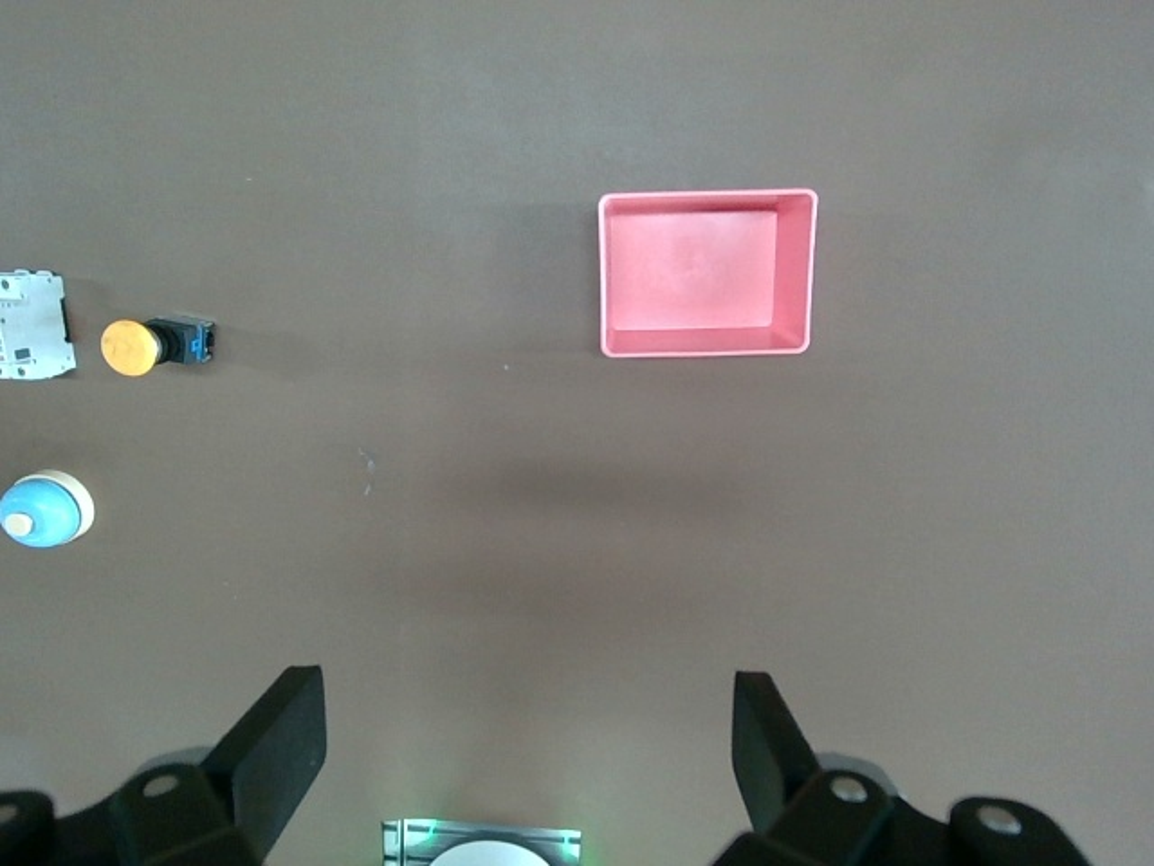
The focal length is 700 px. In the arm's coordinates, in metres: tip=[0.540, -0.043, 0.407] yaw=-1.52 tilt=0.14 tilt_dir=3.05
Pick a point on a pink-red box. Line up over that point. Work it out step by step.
Pink-red box: pixel (707, 271)
Spot straight below the gripper: (573, 382)
Offset right in the image ~ 0.105 m
Offset up in the image ~ 0.087 m
Image right, in the arm's axes = (cos(yaw), sin(yaw)) = (cos(-1.52), sin(-1.52)) = (0.051, -0.999)
Image up, in the arm's axes = (-sin(yaw), cos(yaw)) = (0.999, 0.051)
Move = offset right * image right + offset up * image up = 0.105 * (0.051, -0.999) + 0.087 * (0.999, 0.051) = (0.092, -0.100) m
New position = tip + move = (0.540, -0.043) + (0.092, -0.100) = (0.632, -0.143) m
Length of the move = sqrt(0.092**2 + (-0.100)**2) = 0.136 m
Lined up to begin with (within 0.02 m)? 0.136 >= 0.02, so no
